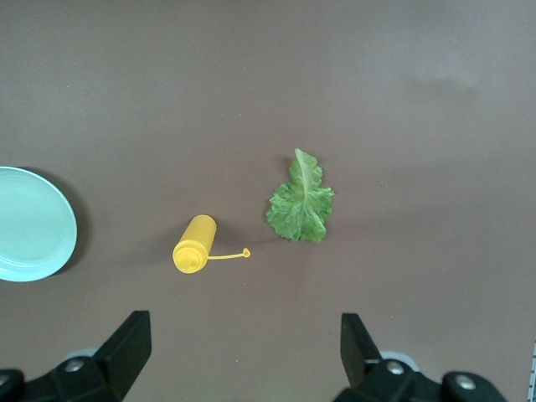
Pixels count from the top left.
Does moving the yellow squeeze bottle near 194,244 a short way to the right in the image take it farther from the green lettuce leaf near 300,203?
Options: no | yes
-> no
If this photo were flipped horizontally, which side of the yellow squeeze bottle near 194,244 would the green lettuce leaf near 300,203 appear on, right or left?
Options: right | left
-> left
